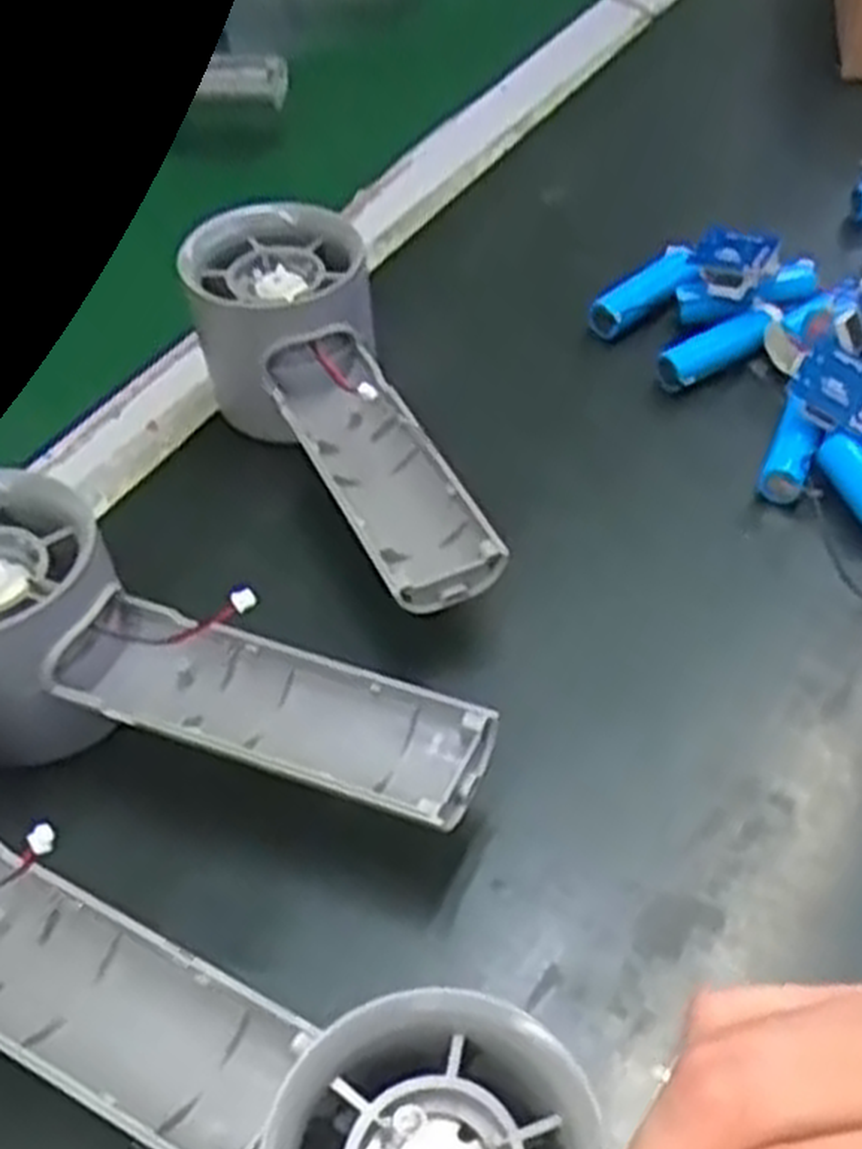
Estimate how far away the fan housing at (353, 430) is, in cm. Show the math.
Edge pixels: (235, 207), (427, 616)
Actual span ≈ 13.6 cm
Span in the image = sqrt((427 - 235)^2 + (616 - 207)^2) = 452 px
Focal length ≈ 1180 px
Distance from the camera = focal length * actual span / span in the image = 1180 * 13.6 / 452 = 35.5 cm
